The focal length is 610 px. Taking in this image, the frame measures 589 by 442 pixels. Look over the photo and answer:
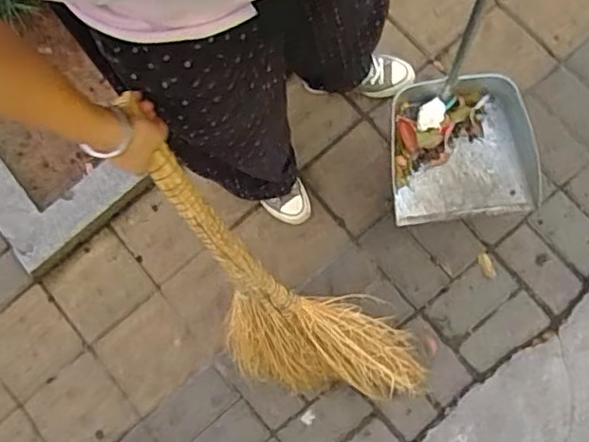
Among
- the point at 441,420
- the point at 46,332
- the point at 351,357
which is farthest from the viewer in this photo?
the point at 46,332

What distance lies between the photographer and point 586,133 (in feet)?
4.367

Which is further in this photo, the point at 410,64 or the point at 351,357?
the point at 410,64

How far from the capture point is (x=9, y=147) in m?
1.486

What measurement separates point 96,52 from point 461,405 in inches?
38.53

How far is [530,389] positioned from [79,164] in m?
1.115

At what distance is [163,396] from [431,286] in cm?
62.6

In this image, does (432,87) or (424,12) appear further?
(424,12)

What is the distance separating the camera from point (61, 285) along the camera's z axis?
4.563 ft

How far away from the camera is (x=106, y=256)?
1.398m

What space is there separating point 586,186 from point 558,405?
465 mm

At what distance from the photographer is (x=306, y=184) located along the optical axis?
4.494ft

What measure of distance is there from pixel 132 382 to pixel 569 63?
1.194 metres

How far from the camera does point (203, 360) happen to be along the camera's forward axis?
1329mm

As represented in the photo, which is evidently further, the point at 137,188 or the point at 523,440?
the point at 137,188

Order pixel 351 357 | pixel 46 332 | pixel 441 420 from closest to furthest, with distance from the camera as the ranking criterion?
pixel 351 357 < pixel 441 420 < pixel 46 332

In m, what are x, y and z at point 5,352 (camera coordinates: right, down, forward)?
(-0.654, 0.297, 1.384)

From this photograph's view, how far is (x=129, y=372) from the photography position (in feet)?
4.413

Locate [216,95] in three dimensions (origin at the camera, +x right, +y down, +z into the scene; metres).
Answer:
(-0.089, -0.144, 0.700)

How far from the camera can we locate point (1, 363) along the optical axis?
1.380 m

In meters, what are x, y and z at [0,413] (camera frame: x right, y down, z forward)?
(-0.654, 0.427, 1.362)

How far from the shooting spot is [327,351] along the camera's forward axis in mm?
1123

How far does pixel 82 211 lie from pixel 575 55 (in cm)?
116.1
